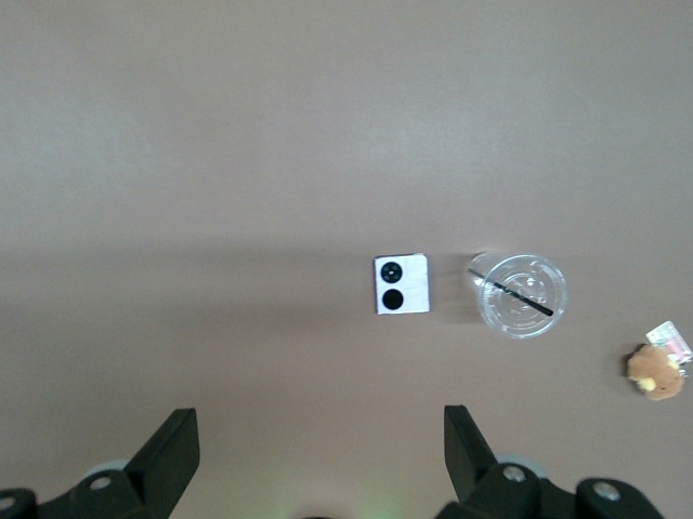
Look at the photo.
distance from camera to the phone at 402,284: 60.1 centimeters.
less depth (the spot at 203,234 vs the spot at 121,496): The spot at 121,496.
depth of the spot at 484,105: 56.7 centimeters.
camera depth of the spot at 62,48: 57.5 centimeters.
